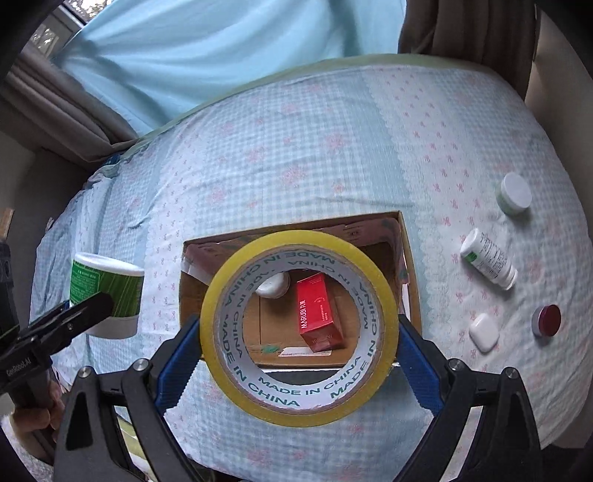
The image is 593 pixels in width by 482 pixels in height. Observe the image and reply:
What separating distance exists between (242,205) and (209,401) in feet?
1.273

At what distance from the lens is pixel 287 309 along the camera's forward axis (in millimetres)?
348

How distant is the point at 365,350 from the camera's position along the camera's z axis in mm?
106

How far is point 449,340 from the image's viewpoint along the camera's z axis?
0.865 feet

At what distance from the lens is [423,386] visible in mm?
70

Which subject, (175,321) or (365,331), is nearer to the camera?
(365,331)

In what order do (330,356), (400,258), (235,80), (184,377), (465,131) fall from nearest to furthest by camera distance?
(184,377)
(330,356)
(400,258)
(465,131)
(235,80)

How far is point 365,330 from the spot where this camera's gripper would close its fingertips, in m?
0.039

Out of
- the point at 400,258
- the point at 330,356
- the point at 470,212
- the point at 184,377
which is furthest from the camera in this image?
the point at 470,212

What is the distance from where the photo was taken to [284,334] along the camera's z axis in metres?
0.339

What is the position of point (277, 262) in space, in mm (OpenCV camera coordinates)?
(-10, 4, 114)

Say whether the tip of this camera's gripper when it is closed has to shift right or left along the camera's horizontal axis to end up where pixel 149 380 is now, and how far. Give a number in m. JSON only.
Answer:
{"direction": "left", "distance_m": 0.057}

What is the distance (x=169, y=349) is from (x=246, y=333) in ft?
0.960

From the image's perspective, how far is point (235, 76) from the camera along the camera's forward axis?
2.248ft

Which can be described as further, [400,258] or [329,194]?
[329,194]

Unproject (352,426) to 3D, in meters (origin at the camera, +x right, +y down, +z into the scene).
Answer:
(0.084, 0.264, 0.267)

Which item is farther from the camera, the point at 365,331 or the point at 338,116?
the point at 338,116

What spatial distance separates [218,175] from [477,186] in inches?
20.69

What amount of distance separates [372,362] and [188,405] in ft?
1.469

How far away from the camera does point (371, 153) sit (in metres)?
0.368

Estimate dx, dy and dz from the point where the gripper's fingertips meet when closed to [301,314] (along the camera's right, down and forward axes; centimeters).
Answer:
(0.4, 3.6, 13.8)

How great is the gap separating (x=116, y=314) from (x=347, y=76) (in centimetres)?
63.0

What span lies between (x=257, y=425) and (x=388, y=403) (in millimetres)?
222

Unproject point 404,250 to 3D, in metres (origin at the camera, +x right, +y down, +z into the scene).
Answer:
(0.119, -0.005, 0.233)

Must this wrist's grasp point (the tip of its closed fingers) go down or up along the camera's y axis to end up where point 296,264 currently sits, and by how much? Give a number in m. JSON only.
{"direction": "up", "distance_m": 0.031}

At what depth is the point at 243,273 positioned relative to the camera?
108 millimetres

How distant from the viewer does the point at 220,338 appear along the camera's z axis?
10.3 centimetres
